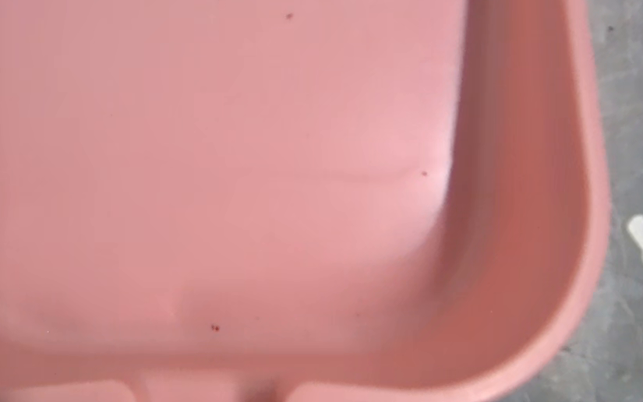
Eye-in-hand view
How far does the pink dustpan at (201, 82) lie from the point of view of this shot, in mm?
About 121 millimetres.
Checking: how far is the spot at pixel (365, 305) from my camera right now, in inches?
It's about 5.1 inches away.
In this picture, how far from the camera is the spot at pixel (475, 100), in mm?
Close to 132 millimetres.
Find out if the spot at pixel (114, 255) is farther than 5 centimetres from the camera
yes
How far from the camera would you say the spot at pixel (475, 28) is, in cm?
Close to 13.2 centimetres.
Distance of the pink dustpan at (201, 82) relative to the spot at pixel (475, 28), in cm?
The distance is about 6.5 centimetres.
